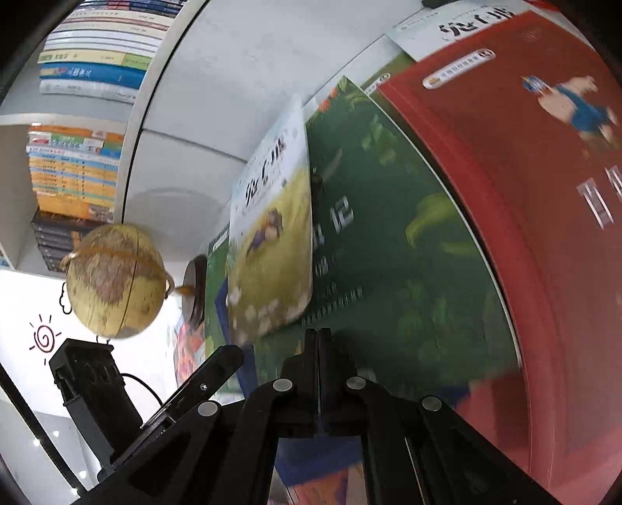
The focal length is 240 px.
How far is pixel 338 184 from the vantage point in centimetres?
15.6

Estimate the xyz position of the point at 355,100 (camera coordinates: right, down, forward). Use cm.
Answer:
(3.5, -14.2, 15.7)

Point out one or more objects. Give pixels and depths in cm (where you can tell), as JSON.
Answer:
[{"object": "meadow book", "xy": [272, 241], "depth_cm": 18.7}, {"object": "red book", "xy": [525, 194]}]

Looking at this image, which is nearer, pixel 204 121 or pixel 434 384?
pixel 434 384

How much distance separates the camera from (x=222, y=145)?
265mm

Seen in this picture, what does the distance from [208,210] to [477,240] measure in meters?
0.384

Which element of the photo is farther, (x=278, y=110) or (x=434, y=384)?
(x=278, y=110)

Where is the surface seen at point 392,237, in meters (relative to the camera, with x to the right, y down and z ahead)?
(0.042, -0.019, 0.120)

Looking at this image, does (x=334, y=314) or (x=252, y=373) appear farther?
(x=252, y=373)

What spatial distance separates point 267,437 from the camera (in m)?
0.059

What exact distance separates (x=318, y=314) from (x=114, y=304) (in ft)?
0.941

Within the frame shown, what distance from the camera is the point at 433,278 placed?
0.329ft

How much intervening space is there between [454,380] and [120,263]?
1.175 feet

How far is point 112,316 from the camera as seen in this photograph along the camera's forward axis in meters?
0.243

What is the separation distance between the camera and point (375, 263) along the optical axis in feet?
0.412

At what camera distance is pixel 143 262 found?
274 mm

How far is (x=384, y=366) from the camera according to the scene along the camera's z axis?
111 millimetres

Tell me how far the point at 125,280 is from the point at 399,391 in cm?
33.1
